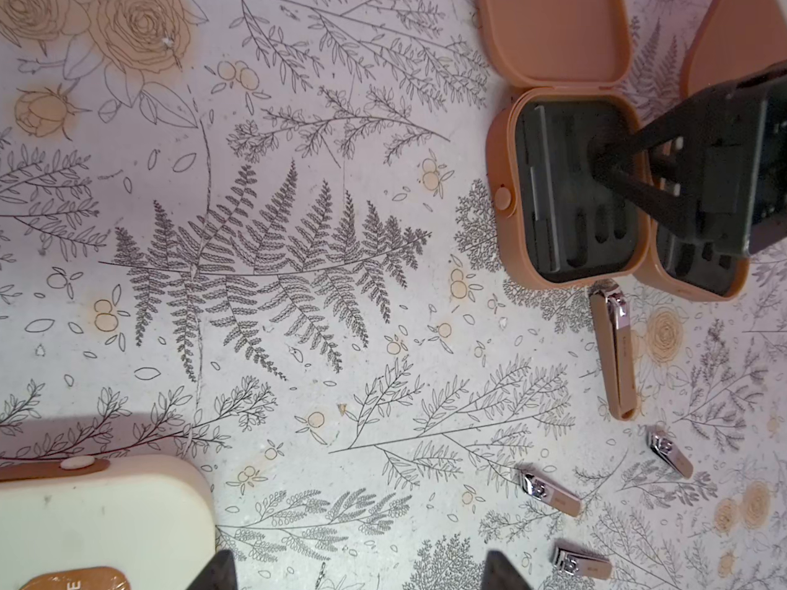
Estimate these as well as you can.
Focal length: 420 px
Prompt: Which is closer to the manipulator's fingertips, the longer brown-handled clipper or the closed cream case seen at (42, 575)? Reply in plain English.
Response: It's the closed cream case.

